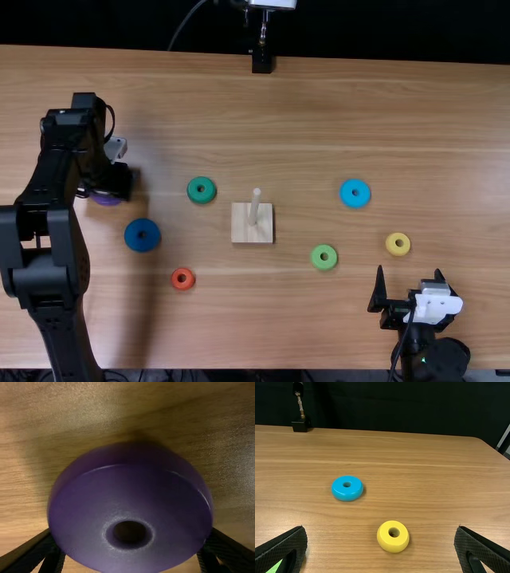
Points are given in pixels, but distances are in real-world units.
Question: What's the length of the vector from pixel (151, 423) to pixel (78, 523)? Roughly is fine.
Answer: Approx. 2 inches.

Question: Looking at this photo, what's the depth of pixel (118, 409)? Roughly is fine.
Answer: Approx. 2 inches.

Question: What's the camera's distance to pixel (78, 523)? Roughly is fine.
Answer: Approx. 3 inches.

Question: For my depth test, please say which of pixel (37, 519) and pixel (151, 423) is the farther object.
Answer: Pixel (37, 519).

